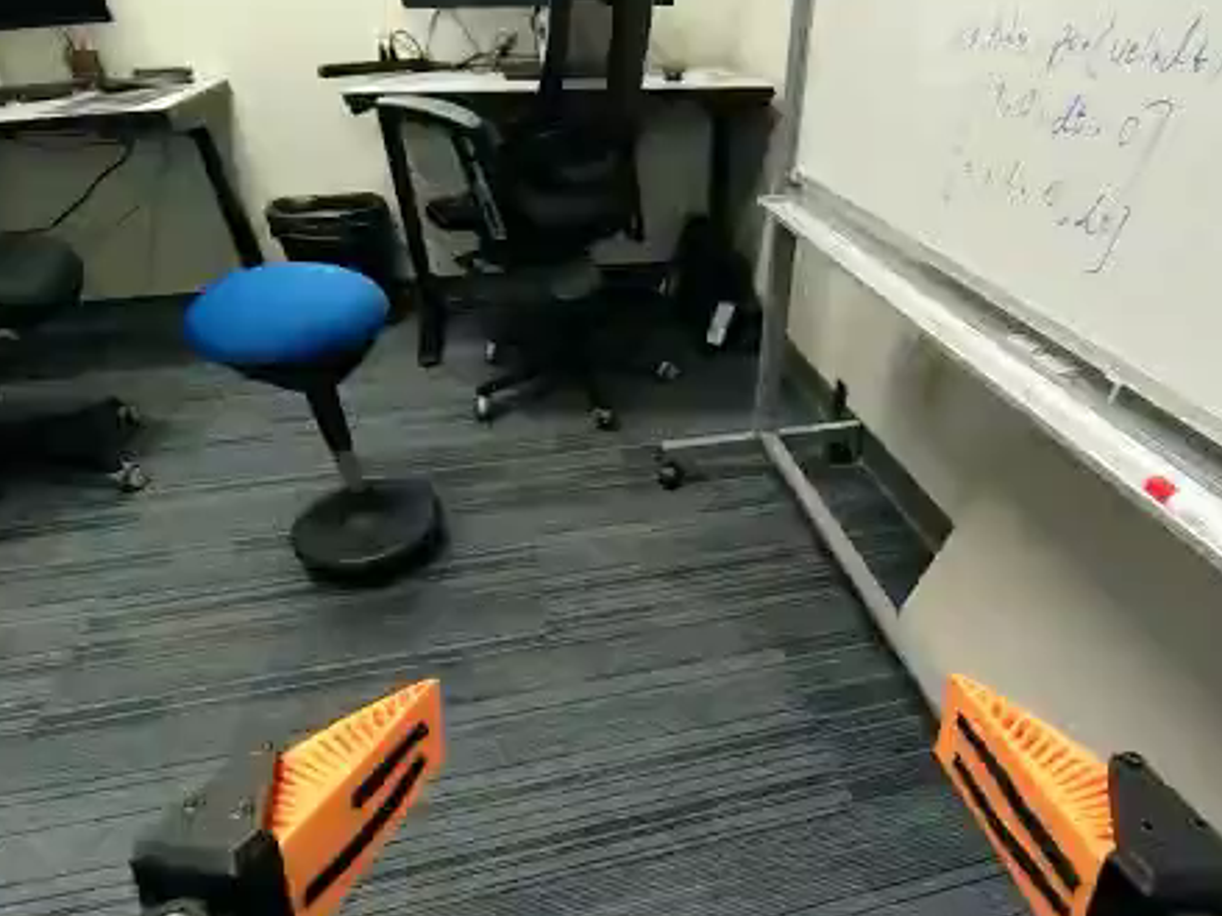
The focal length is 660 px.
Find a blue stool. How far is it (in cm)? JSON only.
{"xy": [290, 324], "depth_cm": 108.9}
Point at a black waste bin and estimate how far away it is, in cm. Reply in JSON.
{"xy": [327, 226], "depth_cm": 221.5}
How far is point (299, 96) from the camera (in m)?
2.162
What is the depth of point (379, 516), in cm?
147.2
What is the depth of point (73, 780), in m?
1.087
